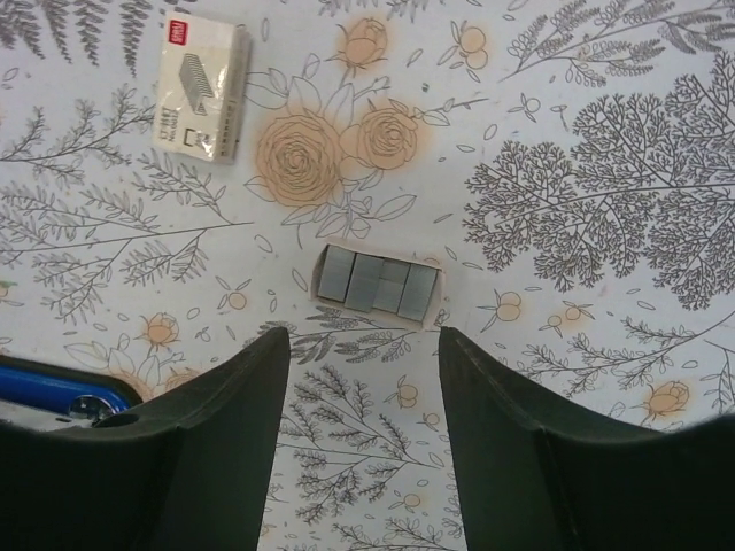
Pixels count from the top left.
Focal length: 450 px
What's the as-the-crow-flies distance from the small box at x=201, y=93 to pixel x=394, y=400 (metres)? Use a full sentence.
A string stretched from the small box at x=201, y=93 to pixel x=394, y=400 would measure 0.169 m.
Compare the depth of the small box at x=201, y=93 and pixel x=394, y=400. Which is farther? Use a full sentence.
Measured from the camera, the farther of the small box at x=201, y=93 and pixel x=394, y=400 is pixel x=394, y=400.
depth of pixel x=126, y=265
In metres, please. Use a full sentence.
From where the picture was taken, pixel x=126, y=265 is about 0.228 m away.
Depth reading at the staples at x=378, y=286 (metres)? Use a full sentence.
Along the camera's viewing axis, the staples at x=378, y=286 are 0.209 m out.
Give me the range from the camera to pixel x=78, y=224. In metres, please. Tell me briefly.
From the lens, pixel x=78, y=224 is about 0.224 m away.
Camera distance of pixel x=443, y=132 (metres)? Tell me briefly.
Pixel x=443, y=132 has a depth from the camera of 0.195 m.
depth of pixel x=595, y=211
In metres, please. Tell me briefly.
The distance between the lens and pixel x=595, y=211 is 0.199 m.
Tell me how far into the scene pixel x=645, y=276 sits, measured from the camera. In metres, please. Tell me briefly.
Pixel x=645, y=276 appears at a camera distance of 0.205 m.
